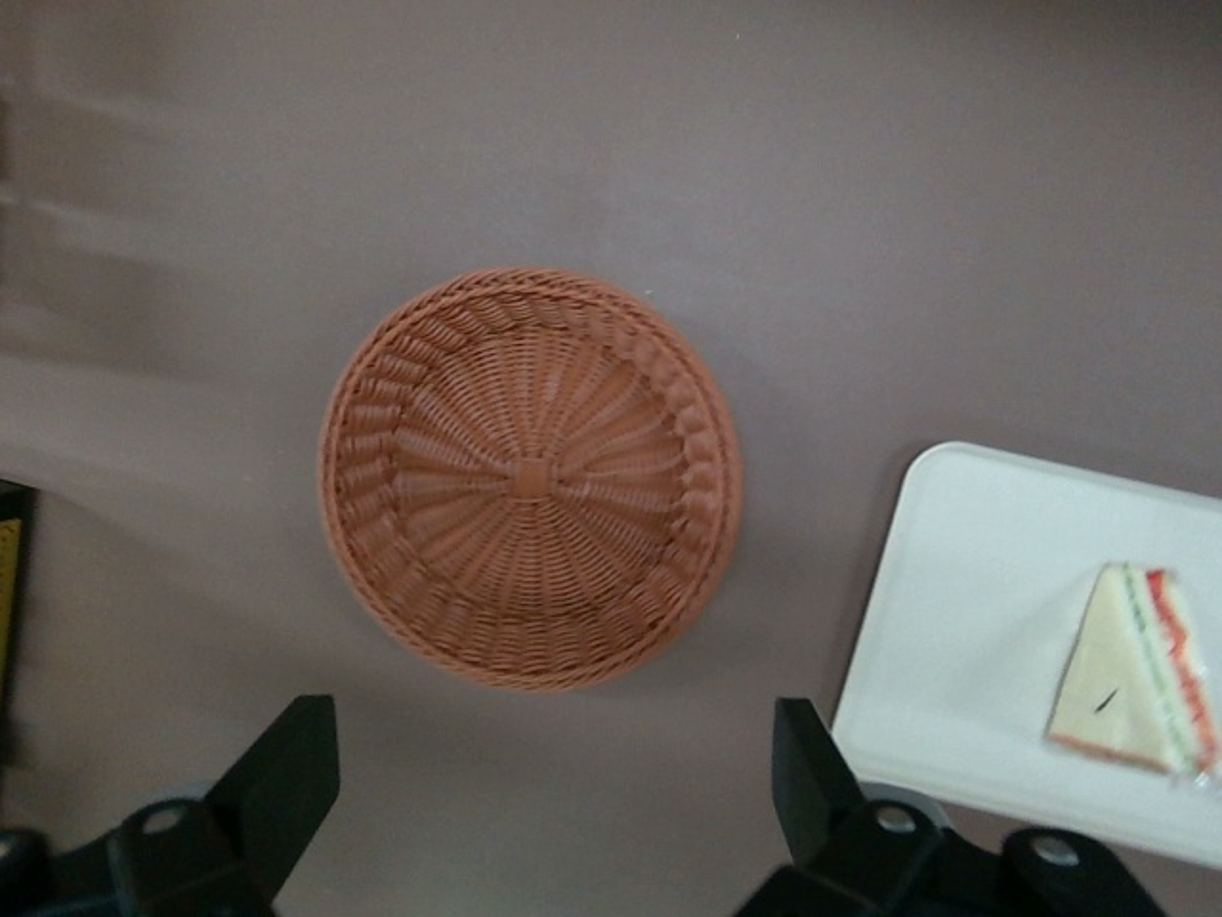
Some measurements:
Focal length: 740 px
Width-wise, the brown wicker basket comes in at 28.9 centimeters.
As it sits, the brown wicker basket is 6.1 centimeters tall.
